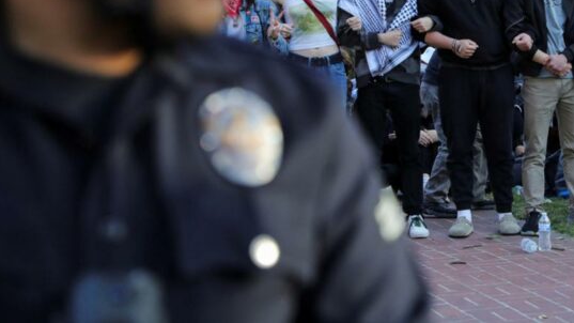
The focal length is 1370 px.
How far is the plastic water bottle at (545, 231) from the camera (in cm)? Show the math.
Endpoints: (543, 211), (545, 251)
Physical size: about 26.0 cm
Size in pixels = sqrt((545 - 543)^2 + (251 - 211)^2) = 40 px
Distance from the camera = focal length * physical size / size in pixels = 1370 * 26.0 / 40 = 890.5 cm
